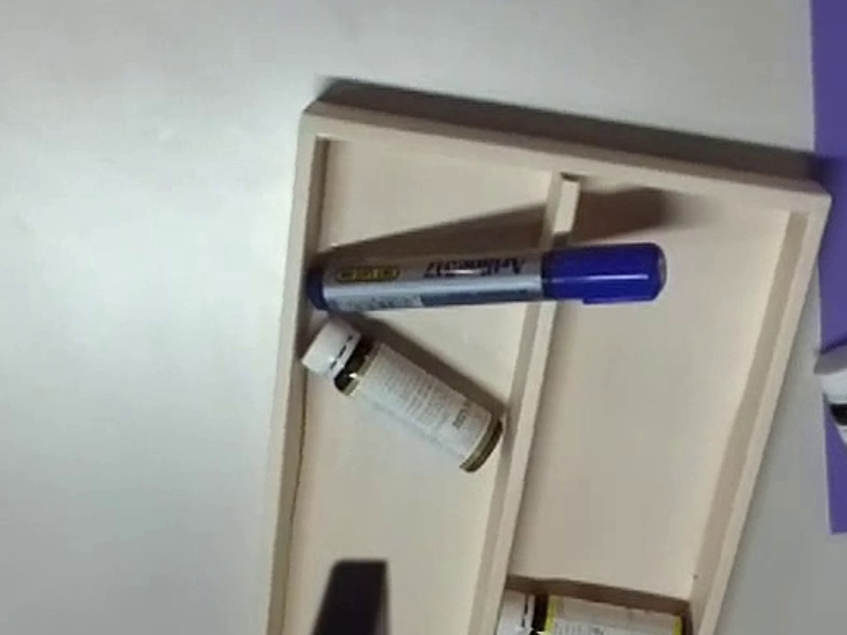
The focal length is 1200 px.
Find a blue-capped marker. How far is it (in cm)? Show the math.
Location: (612, 274)
Opposite edges: (306, 289), (664, 271)
Apparent size = √((664 − 306)² + (289 − 271)²) = 358 px
Real size ≈ 12.9 cm
Depth = focal length × real size ÷ apparent size = 1200 × 12.9 ÷ 358 = 43.2 cm
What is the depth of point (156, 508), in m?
0.495
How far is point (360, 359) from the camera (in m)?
0.440
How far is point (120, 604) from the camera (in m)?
0.516
